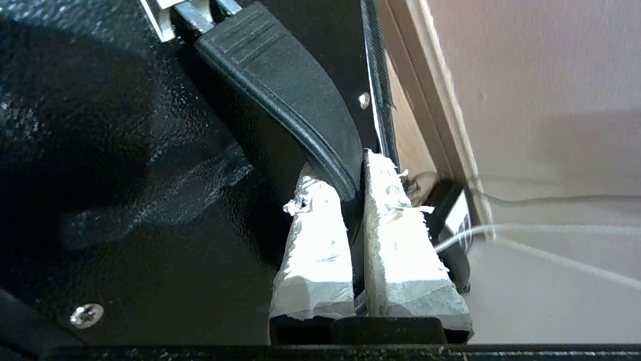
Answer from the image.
Work out how far the spot at (540,40) is from the spot at (569,124). Report lengths in m.
0.102 m
From where the camera stands, is the spot at (540,40) or the spot at (544,178) closer?
the spot at (540,40)
whats closer to the camera the spot at (557,104) or the spot at (491,140)
the spot at (557,104)
quick q: the spot at (569,124) under 0.7 m from the cam? Return a boolean.
true
